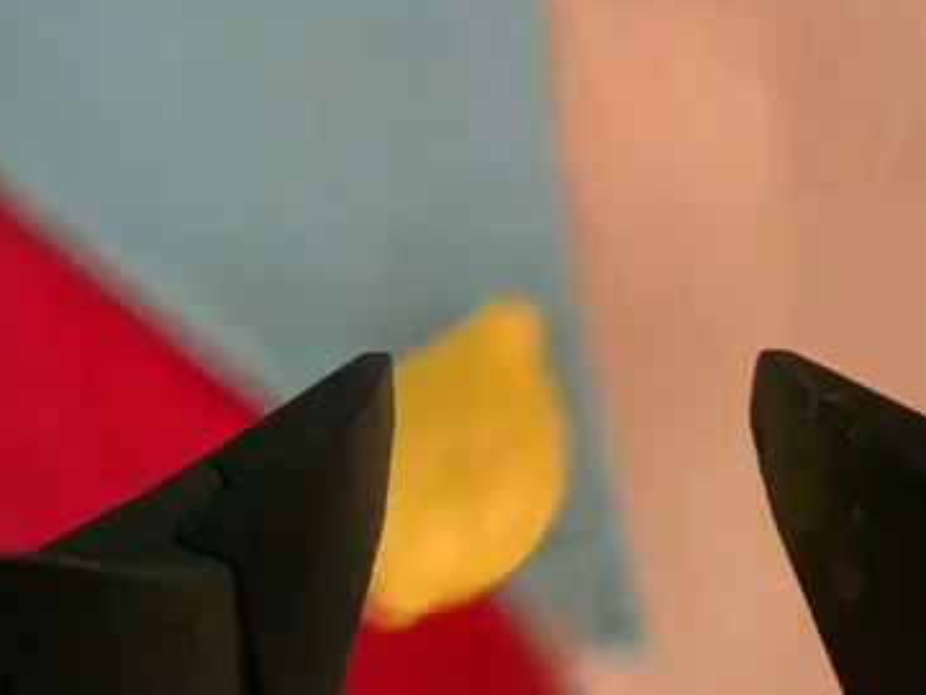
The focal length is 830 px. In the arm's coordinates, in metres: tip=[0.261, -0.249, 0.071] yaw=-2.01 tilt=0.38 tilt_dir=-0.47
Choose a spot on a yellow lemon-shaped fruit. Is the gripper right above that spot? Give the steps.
Yellow lemon-shaped fruit: pixel (463, 465)
Spot straight below the gripper: (527, 351)
Error right in the image ≈ -0.013 m
Error up in the image ≈ -0.020 m
Image right, in the arm's axes = (cos(yaw), sin(yaw)) = (cos(-2.01), sin(-2.01)) = (-0.425, -0.905)
Image up, in the arm's axes = (-sin(yaw), cos(yaw)) = (0.905, -0.425)
Move = error right · image right + error up · image up = -0.013 · (-0.425, -0.905) + (-0.020) · (0.905, -0.425) = (-0.013, 0.020) m
New position = tip + move = (0.261, -0.249) + (-0.013, 0.020) = (0.248, -0.229) m
Distance to move = √((-0.013)² + 0.020²) = 0.024 m
Lined up (within 0.02 m)? 0.024 ≥ 0.02, so no
